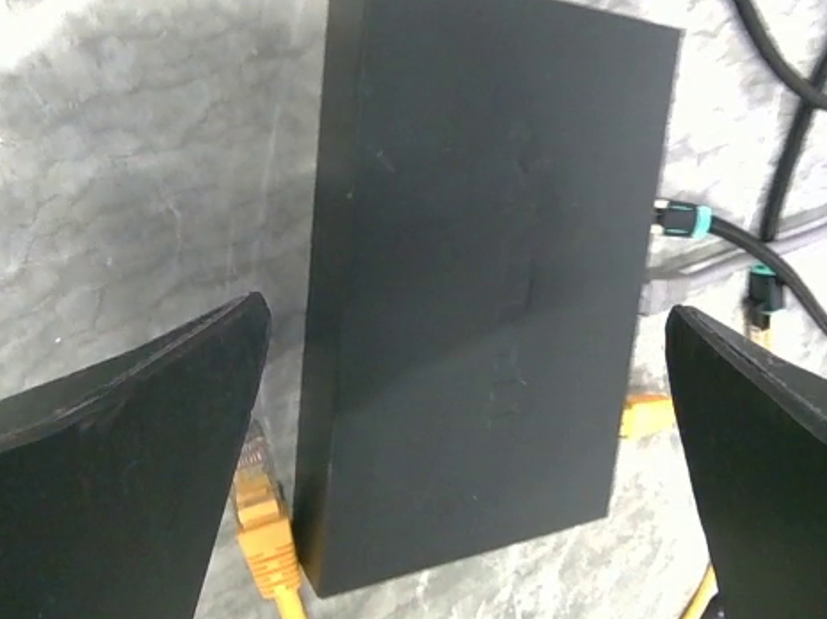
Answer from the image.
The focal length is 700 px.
Exercise: find the lateral displacement from the fingertips to the yellow plug seen at x=264, y=514.
a: 0.053 m right
b: 0.053 m left
Answer:
b: 0.053 m left
